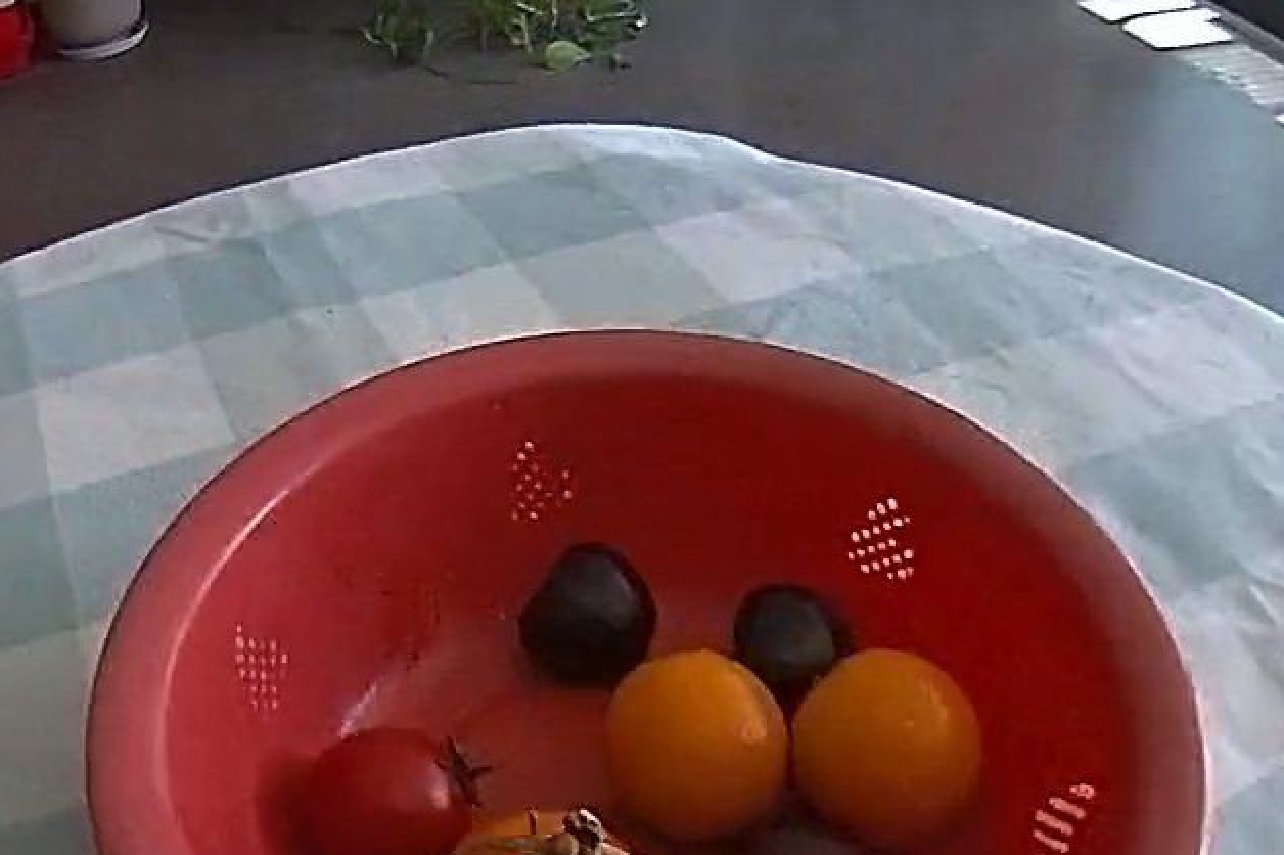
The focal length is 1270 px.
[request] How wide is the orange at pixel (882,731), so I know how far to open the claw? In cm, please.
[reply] 3.9 centimetres
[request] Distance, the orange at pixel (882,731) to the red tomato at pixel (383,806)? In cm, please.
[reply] 9.8 centimetres
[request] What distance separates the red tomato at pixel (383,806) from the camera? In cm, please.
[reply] 24.1 centimetres
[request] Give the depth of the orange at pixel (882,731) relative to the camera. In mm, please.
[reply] 240 millimetres
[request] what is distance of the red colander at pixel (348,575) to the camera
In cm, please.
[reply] 27.2 centimetres
